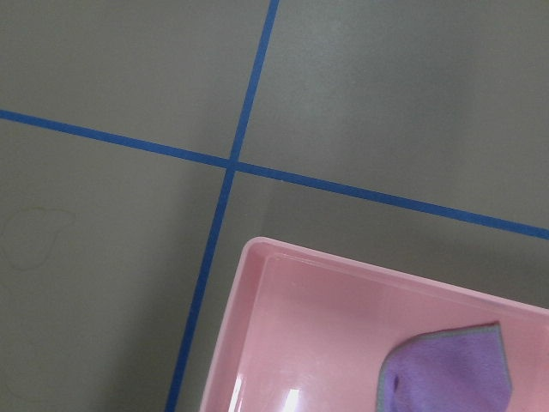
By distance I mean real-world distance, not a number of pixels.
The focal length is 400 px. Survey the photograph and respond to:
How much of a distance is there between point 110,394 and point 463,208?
0.405 m

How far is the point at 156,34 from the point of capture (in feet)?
1.481

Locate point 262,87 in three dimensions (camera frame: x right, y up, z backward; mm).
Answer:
(-14, 129, -434)

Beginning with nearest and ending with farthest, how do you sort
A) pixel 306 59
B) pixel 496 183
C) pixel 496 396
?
pixel 496 396
pixel 496 183
pixel 306 59

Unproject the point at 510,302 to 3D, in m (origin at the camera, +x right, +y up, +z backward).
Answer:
(0.174, -0.072, -0.293)

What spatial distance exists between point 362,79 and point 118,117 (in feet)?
0.888

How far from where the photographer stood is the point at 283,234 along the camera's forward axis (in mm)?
411

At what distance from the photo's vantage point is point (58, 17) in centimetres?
46.3

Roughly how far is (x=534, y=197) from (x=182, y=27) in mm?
419

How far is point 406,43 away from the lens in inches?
16.94

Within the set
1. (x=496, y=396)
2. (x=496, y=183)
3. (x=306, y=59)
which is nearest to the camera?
(x=496, y=396)

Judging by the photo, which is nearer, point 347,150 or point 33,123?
point 347,150

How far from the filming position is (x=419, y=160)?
0.412 meters

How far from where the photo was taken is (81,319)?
414 mm

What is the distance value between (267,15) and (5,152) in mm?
332

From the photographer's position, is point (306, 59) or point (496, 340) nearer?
point (496, 340)

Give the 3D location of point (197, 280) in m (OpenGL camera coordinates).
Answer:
(-0.081, -0.078, -0.411)

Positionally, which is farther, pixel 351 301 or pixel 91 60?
pixel 91 60

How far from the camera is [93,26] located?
0.458 metres

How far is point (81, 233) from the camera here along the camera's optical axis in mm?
426

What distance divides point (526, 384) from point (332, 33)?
404mm

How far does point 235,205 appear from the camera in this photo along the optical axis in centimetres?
41.9

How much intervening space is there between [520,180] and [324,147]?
0.659 feet
